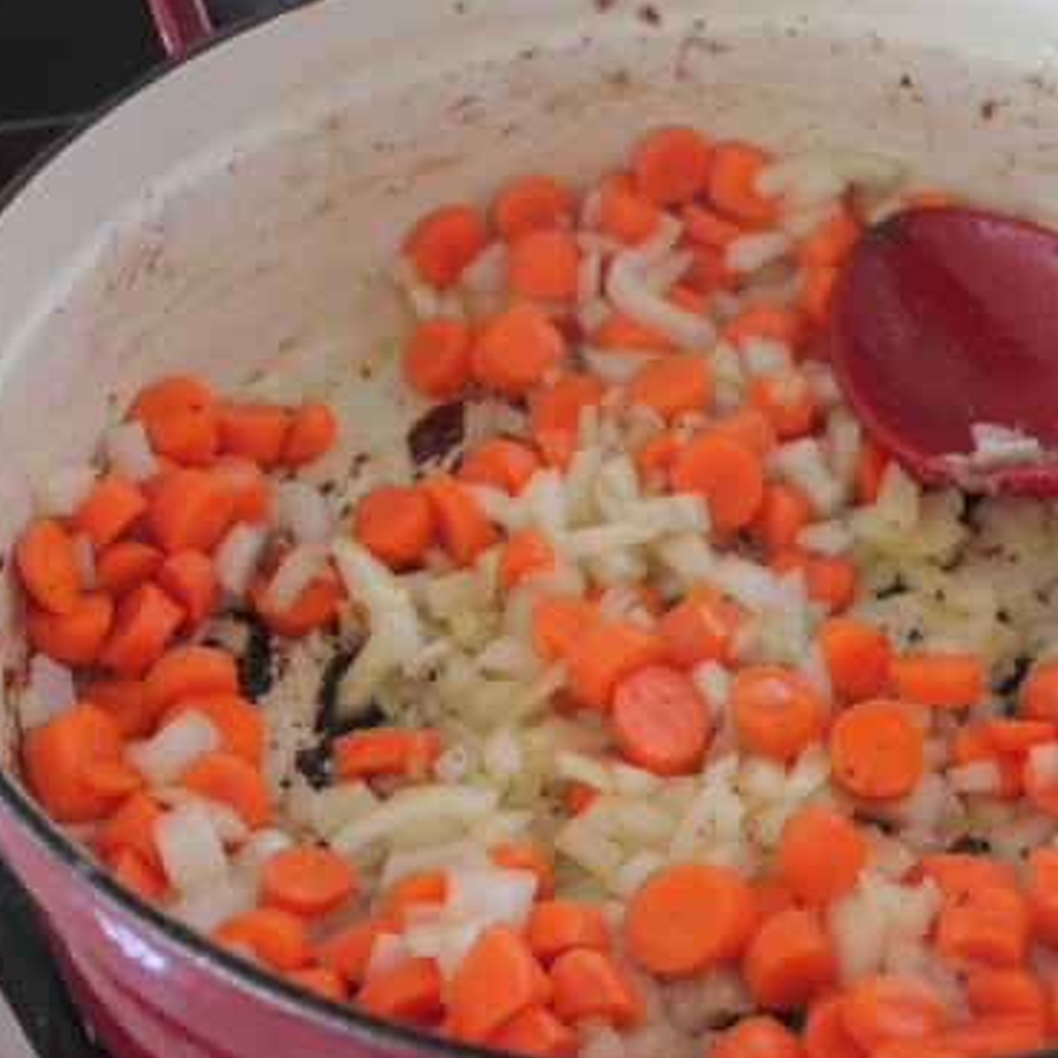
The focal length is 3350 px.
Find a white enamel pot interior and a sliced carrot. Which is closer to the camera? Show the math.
White enamel pot interior: at (792, 67), depth ≈ 65.4 cm
Sliced carrot: at (688, 918), depth ≈ 54.1 cm
Comparison: 54.1 < 65.4
Answer: sliced carrot
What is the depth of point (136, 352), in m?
0.63
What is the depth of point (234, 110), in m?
0.62
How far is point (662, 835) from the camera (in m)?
0.57
